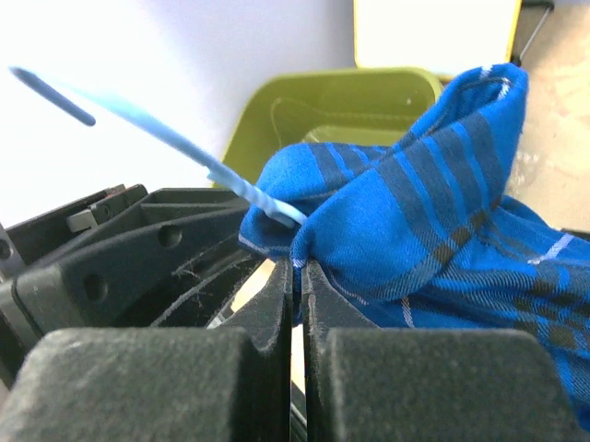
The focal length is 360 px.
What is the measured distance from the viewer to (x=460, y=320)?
0.145m

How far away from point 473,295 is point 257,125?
59.5 cm

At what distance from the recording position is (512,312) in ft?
0.447

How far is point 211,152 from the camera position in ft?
2.152

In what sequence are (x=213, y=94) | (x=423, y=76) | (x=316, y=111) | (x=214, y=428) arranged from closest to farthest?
(x=214, y=428) → (x=423, y=76) → (x=213, y=94) → (x=316, y=111)

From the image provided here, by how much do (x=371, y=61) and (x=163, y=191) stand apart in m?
0.599

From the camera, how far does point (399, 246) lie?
0.453 ft

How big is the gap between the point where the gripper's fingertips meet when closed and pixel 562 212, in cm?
42.8

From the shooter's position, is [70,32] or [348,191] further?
[70,32]

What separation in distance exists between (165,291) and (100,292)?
25mm

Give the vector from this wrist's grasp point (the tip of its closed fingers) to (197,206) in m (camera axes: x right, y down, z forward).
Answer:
(-0.044, -0.024, 0.010)

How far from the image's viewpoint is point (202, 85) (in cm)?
59.7

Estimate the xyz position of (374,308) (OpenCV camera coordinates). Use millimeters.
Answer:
(30, 34, 147)

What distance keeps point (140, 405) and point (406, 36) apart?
676 millimetres

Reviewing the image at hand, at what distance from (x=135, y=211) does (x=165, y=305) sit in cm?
5.0

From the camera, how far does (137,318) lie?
0.114 meters

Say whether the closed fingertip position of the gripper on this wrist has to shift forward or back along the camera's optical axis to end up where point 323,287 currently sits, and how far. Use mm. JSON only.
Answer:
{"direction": "back", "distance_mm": 43}

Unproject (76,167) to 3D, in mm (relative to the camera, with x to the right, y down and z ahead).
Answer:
(-333, -87, 531)

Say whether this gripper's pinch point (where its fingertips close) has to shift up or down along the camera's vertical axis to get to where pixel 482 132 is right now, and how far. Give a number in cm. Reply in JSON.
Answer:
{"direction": "up", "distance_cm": 5.2}

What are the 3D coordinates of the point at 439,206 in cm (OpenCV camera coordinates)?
(5.4, -0.7, 14.1)

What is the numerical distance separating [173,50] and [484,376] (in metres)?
0.625

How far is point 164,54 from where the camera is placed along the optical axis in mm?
544

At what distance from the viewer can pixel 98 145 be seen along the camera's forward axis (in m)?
0.537

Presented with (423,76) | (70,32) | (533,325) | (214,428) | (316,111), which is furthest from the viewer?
(316,111)

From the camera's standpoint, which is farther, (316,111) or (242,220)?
(316,111)

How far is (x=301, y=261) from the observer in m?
0.135

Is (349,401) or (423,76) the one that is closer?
(349,401)
